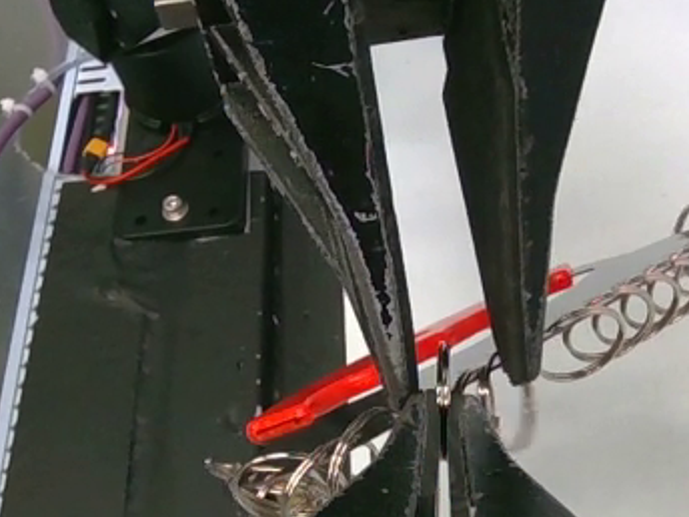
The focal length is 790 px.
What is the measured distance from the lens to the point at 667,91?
1.456 ft

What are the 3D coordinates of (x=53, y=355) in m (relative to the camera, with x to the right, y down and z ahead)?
(-0.144, 0.049, 0.409)

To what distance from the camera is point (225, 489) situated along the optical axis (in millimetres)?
356

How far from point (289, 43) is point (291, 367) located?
0.950ft

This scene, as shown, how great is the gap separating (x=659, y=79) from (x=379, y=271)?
0.378m

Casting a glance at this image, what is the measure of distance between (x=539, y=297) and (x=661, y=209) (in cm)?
29.3

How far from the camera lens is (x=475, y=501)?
8.9cm

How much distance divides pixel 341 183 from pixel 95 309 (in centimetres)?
32.2

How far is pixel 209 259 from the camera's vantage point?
1.402 ft

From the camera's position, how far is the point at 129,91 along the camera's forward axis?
0.457m

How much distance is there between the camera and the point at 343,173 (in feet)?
0.414

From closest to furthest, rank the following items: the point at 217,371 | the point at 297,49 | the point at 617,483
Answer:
the point at 297,49
the point at 617,483
the point at 217,371

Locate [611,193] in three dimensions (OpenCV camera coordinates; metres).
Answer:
(0.144, -0.035, 0.412)

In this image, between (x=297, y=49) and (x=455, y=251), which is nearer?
(x=297, y=49)

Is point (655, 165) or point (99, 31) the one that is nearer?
point (99, 31)

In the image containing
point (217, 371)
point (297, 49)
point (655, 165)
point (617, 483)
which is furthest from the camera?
point (655, 165)

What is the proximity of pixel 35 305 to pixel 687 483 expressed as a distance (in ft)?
1.103

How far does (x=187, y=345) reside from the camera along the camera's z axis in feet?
1.313

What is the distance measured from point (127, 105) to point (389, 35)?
35.7cm

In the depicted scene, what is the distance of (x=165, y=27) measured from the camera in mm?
395

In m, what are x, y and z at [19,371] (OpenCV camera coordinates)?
(-0.161, 0.057, 0.410)

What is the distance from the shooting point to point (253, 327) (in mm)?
401

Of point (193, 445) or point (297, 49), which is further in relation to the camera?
point (193, 445)
